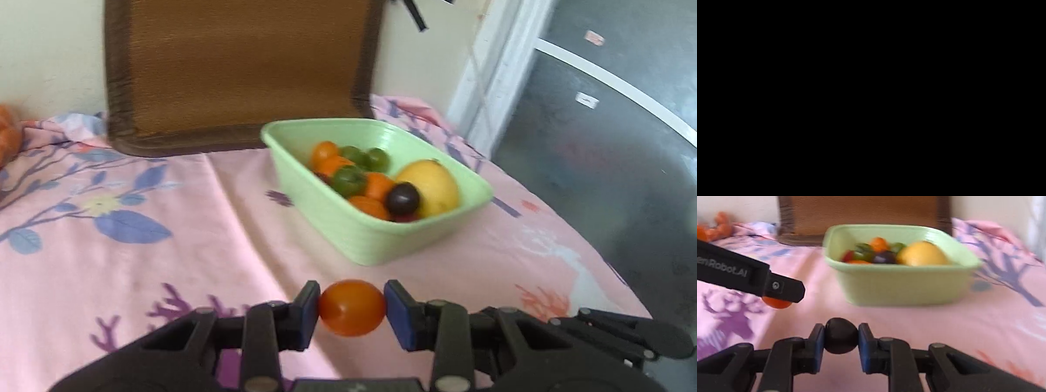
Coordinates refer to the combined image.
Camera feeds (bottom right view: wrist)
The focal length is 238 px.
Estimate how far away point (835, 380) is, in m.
0.16
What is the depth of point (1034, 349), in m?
0.16
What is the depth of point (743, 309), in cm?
24.7
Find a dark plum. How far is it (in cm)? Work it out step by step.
Pixel: (841, 335)
Endpoints: (841, 317), (841, 354)
Span in pixels = 354 - 317 = 37 px
Actual span ≈ 2.1 cm
Depth = focal length * actual span / span in pixels = 238 * 2.1 / 37 = 13.5 cm
